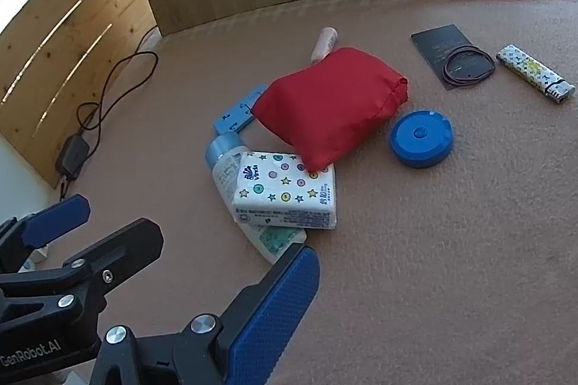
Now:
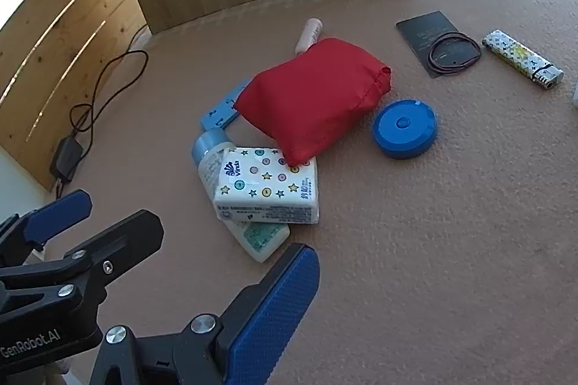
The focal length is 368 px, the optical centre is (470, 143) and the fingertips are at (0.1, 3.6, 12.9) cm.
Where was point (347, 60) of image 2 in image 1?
[364, 70]
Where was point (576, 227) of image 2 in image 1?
out of view
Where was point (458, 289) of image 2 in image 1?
[473, 294]
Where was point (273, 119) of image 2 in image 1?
[292, 125]
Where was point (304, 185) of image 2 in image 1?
[323, 191]
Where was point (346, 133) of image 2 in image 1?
[363, 141]
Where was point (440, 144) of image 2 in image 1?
[456, 155]
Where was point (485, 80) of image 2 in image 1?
[499, 93]
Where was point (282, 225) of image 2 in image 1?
[299, 230]
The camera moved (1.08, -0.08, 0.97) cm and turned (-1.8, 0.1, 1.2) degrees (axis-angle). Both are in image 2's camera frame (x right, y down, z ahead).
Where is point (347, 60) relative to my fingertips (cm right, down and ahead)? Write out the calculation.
In image 1: (364, 70)
Lens distortion: too large to triangulate
Depth by eye ≈ 29.1 cm
Right of the camera ≈ -10.3 cm
Down from the camera ≈ -7.0 cm
Offset = (right, down, depth) − fingertips = (-10.3, -7.0, 29.1) − (0.1, 3.6, 12.9) = (-10.4, -10.6, 16.2) cm
Would the fingertips close on that exact spot? no
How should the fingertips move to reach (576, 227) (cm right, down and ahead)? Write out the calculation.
In image 1: out of view, so can't triangulate
Depth by eye ≈ 22.8 cm
Right of the camera ≈ 6.9 cm
Down from the camera ≈ 5.5 cm
Offset = (right, down, depth) − fingertips = (6.9, 5.5, 22.8) − (0.1, 3.6, 12.9) = (6.8, 1.9, 9.9) cm
Would the fingertips close on that exact spot? no
